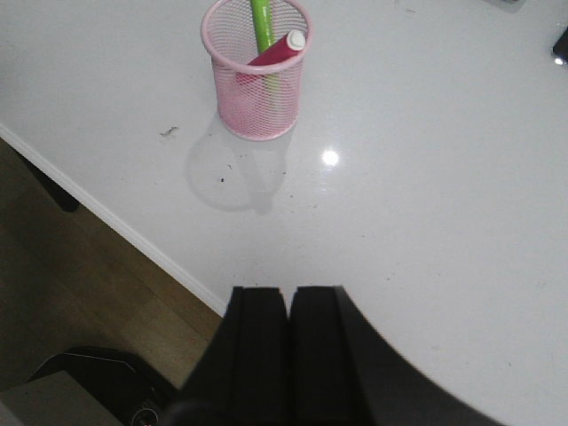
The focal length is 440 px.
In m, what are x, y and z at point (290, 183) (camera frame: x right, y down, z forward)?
(0.009, -0.018, 0.402)

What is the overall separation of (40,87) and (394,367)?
466 mm

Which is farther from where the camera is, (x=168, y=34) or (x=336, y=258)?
(x=168, y=34)

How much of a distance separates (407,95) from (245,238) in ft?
0.749

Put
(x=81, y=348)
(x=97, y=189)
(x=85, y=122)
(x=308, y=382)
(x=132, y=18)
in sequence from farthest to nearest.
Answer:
(x=81, y=348), (x=132, y=18), (x=85, y=122), (x=97, y=189), (x=308, y=382)

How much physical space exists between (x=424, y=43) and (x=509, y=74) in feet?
0.312

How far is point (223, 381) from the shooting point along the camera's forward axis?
3.14 inches

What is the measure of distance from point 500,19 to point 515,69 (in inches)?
2.95

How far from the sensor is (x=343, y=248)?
1.234 feet

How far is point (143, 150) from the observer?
1.351 feet

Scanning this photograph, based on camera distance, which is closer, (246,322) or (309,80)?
(246,322)

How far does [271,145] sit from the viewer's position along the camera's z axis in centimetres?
42.0

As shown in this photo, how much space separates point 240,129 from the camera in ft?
1.352

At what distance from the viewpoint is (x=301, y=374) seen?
0.278ft

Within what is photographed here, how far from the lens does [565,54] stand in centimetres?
48.4

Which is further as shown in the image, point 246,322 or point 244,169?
point 244,169

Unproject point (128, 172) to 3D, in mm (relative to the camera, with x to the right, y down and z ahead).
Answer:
(-140, -28, 401)

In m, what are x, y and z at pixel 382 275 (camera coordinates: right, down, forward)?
(0.085, 0.061, 0.367)

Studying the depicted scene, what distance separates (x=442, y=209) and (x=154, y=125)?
28.1cm

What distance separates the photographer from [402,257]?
37.4cm

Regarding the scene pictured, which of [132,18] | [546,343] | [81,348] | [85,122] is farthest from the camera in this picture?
[81,348]

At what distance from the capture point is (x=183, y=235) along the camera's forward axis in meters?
0.376

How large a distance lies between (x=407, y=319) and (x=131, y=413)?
2.616ft
